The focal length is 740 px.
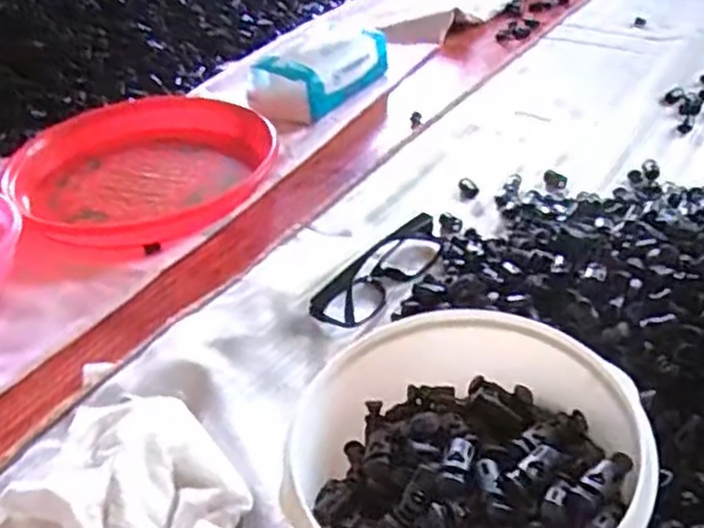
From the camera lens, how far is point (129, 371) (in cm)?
49.2

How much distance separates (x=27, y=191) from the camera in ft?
2.351

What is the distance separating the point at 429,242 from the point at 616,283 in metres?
0.182

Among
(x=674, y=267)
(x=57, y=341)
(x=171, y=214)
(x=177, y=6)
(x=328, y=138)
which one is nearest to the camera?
(x=674, y=267)

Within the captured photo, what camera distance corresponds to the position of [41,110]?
0.859m

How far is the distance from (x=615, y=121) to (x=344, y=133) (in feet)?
0.897

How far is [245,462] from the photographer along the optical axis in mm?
433

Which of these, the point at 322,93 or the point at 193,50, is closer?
the point at 322,93

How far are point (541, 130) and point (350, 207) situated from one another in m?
0.219

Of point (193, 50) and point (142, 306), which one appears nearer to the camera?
point (142, 306)

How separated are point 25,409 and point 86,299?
0.105 m

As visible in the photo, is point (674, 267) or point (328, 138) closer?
point (674, 267)

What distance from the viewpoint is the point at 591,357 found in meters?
0.365

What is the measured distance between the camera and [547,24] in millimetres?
965

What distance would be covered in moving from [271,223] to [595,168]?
11.57 inches

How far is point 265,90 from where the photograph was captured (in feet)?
2.587

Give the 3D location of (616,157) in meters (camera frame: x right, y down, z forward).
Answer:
(0.242, -0.098, 0.673)

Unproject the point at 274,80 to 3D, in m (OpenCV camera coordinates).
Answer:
(-0.083, -0.196, 0.786)

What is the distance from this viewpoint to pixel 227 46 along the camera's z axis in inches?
38.65

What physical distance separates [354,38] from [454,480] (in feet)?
1.955

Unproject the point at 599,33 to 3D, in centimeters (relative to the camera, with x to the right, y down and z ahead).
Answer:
(30.9, -28.8, 92.0)

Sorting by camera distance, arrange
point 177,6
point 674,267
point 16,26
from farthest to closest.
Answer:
point 177,6 → point 16,26 → point 674,267

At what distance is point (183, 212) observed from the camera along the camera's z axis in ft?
2.169
